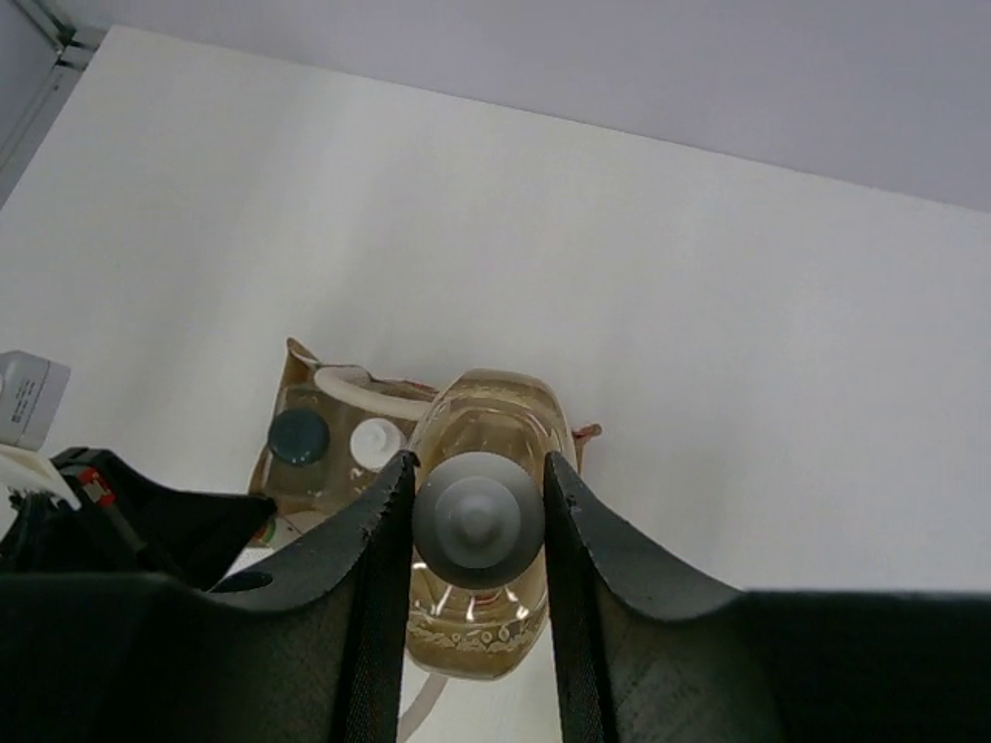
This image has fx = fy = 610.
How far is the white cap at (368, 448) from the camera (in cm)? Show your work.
Actual size ≈ 3.0 cm
Edge pixels: (356, 461), (392, 425)
Size in the image = √((392 − 356)² + (461 − 425)²) = 51 px
Distance = focal length × actual size / size in the image = 610 × 3.0 / 51 = 35.9 cm
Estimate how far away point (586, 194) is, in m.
0.61
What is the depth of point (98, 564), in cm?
29.2
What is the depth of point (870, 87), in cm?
49.6
